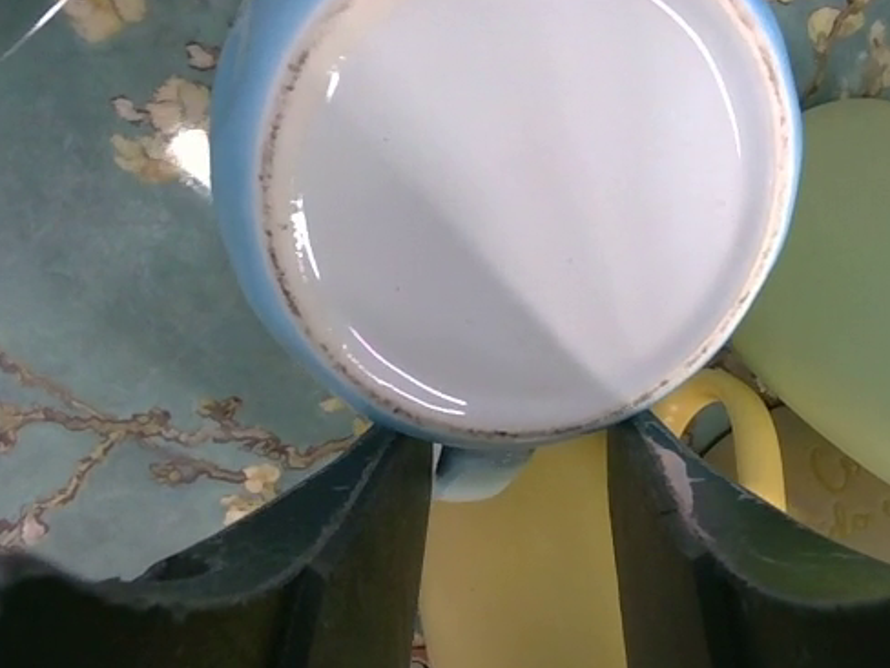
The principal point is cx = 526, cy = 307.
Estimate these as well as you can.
What is the position of the blue-white mug relative to the gripper's fingertip point, as x, y, z in inches with camera axes x right, y down, z forward?
(0.0, -1.7, -2.1)

